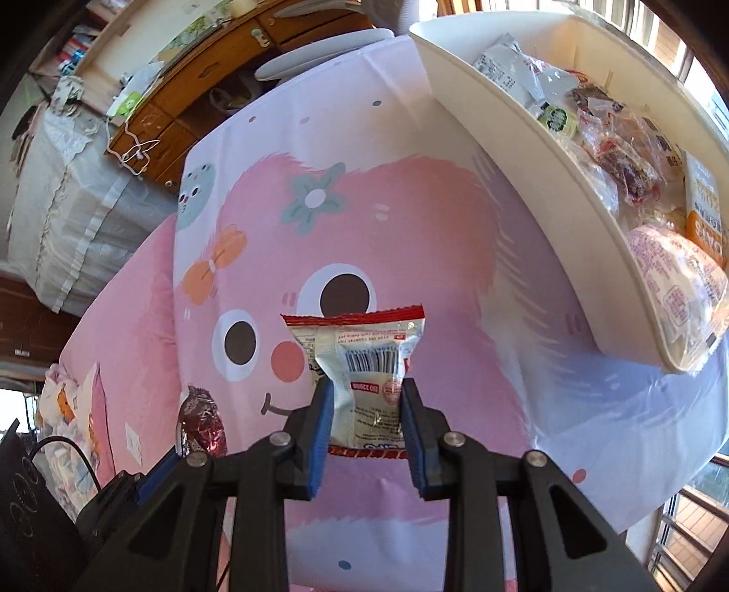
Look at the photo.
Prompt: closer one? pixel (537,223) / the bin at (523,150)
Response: The bin at (523,150) is nearer the lens.

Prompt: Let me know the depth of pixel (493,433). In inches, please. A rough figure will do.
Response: About 7 inches.

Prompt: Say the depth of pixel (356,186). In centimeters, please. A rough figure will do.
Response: Pixel (356,186) sits about 23 centimeters away.

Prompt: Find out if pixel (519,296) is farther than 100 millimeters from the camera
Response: yes

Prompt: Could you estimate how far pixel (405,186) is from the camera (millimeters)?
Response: 215 millimeters, roughly.

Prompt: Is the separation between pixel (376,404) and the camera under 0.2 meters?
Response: yes

